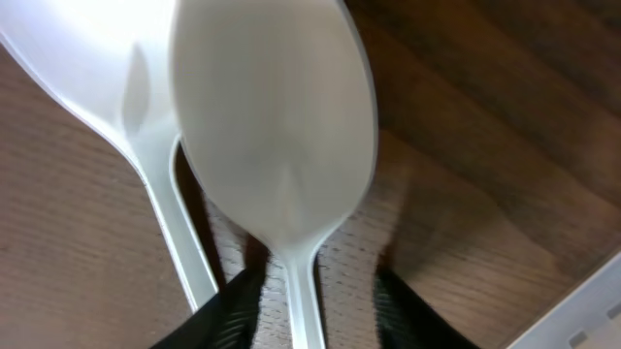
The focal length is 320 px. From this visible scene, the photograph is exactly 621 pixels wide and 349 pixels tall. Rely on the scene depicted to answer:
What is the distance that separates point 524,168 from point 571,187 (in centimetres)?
1.4

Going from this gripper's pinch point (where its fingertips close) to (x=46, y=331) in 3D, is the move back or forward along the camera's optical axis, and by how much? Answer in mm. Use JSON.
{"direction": "forward", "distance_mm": 17}

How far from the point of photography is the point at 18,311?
0.11m

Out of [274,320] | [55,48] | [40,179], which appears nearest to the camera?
[55,48]

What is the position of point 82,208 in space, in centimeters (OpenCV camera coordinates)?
(-6.2, 0.9, 8.4)

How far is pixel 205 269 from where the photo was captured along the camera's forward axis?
0.09m

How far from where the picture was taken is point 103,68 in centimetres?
5.8

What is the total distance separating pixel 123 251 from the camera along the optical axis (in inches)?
3.59

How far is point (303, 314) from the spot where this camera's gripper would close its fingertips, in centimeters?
1.2

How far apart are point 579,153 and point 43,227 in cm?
13.9

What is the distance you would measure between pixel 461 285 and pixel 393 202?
38 mm

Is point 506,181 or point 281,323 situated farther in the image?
point 281,323

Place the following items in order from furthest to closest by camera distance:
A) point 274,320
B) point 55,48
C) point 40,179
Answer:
point 274,320, point 40,179, point 55,48

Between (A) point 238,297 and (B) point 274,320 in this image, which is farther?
(B) point 274,320

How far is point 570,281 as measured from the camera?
0.301 feet

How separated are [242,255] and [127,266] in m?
0.04

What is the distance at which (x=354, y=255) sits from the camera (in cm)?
8.9

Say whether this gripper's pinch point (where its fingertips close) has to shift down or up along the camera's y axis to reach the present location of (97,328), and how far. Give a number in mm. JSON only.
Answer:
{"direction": "down", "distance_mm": 21}

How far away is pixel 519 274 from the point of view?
90 millimetres

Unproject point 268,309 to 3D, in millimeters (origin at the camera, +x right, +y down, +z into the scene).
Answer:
(-14, 44, 102)

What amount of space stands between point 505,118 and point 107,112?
0.271 feet

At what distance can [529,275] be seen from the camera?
90 mm

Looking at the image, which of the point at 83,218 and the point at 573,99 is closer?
the point at 573,99

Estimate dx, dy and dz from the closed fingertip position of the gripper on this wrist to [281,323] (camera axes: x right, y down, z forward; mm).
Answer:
(-9, 16, 10)

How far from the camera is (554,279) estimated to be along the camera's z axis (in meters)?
0.09

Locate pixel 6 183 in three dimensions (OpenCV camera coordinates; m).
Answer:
(-0.079, 0.002, 0.080)

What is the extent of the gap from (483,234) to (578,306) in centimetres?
4.1
